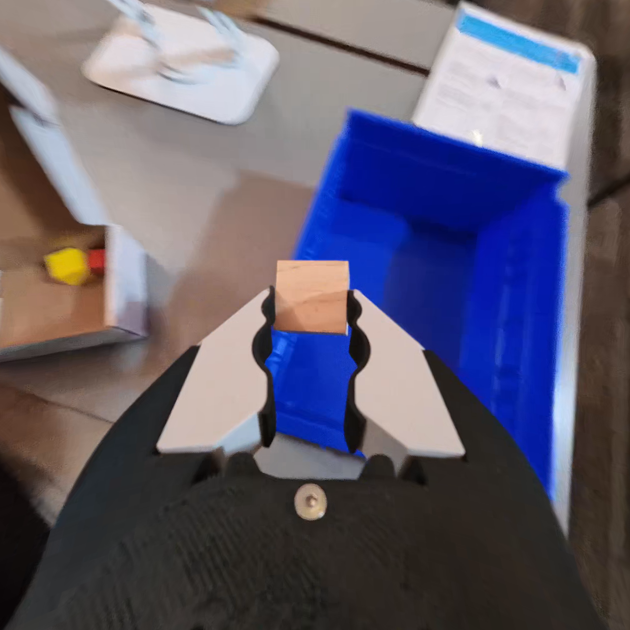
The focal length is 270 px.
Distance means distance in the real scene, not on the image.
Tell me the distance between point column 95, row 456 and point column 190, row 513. approx. 1.2 in
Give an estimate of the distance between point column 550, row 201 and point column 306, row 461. approx. 13.3 in
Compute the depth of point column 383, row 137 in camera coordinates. approx. 10.3 in
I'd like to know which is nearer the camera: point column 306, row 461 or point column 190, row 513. point column 190, row 513
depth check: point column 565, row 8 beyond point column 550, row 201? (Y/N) Y
